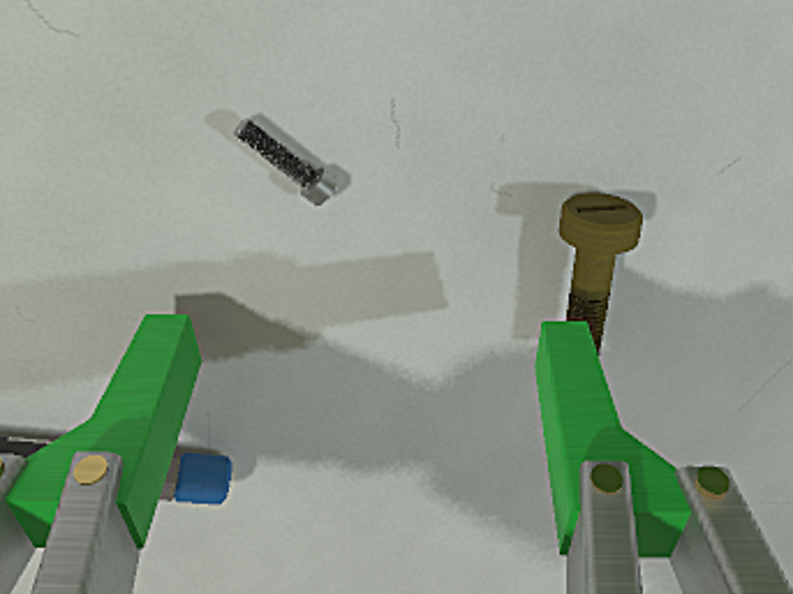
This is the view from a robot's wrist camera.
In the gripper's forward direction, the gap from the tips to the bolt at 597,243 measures 1 cm.
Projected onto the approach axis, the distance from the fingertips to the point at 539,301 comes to 2 cm.
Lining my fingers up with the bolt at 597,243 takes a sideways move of 4 cm to the right.
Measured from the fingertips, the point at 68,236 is 6 cm away.
